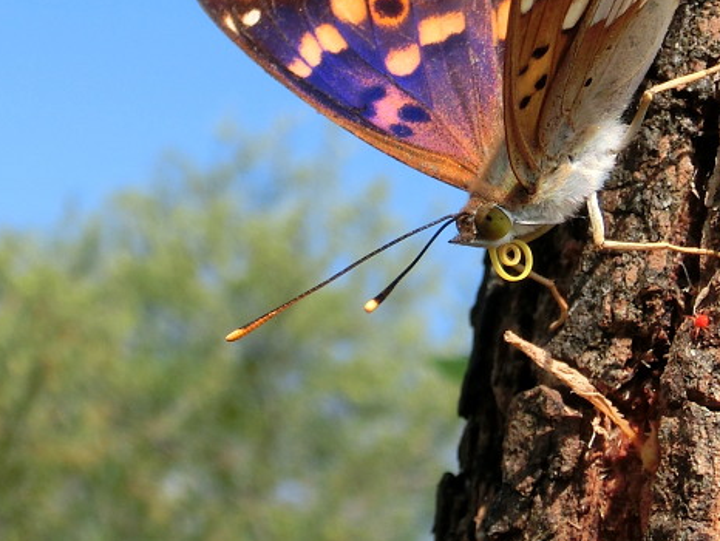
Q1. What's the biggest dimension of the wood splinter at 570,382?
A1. 12 mm

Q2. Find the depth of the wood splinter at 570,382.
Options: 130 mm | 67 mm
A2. 130 mm

